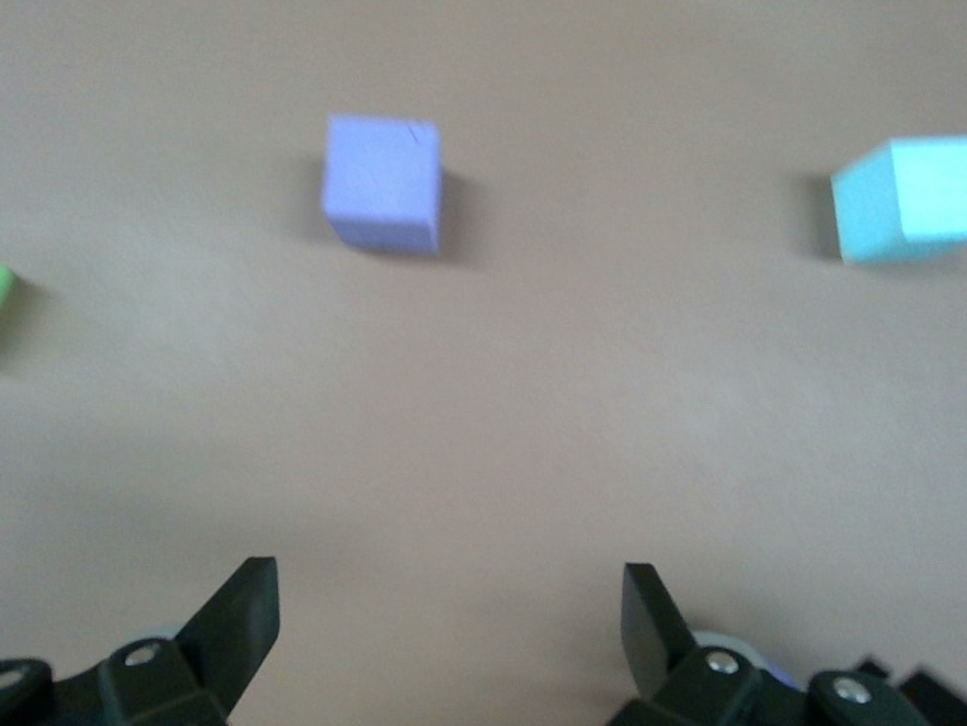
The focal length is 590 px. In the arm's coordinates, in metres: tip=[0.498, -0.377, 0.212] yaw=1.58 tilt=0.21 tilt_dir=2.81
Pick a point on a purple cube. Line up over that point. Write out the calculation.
Purple cube: pixel (384, 180)
Spot straight below the gripper: (450, 502)
Gap right in the picture ≈ -0.035 m
Gap up in the picture ≈ 0.190 m
Picture right, in the arm's axes = (cos(yaw), sin(yaw)) = (cos(1.58), sin(1.58)) = (-0.009, 1.000)
Picture up, in the arm's axes = (-sin(yaw), cos(yaw)) = (-1.000, -0.009)
Move = gap right * picture right + gap up * picture up = -0.035 * (-0.009, 1.000) + 0.190 * (-1.000, -0.009) = (-0.190, -0.037) m
New position = tip + move = (0.498, -0.377) + (-0.190, -0.037) = (0.308, -0.414) m
Distance to move = sqrt((-0.190)^2 + (-0.037)^2) = 0.194 m
Lined up before moving (within 0.02 m)? 0.194 >= 0.02, so no
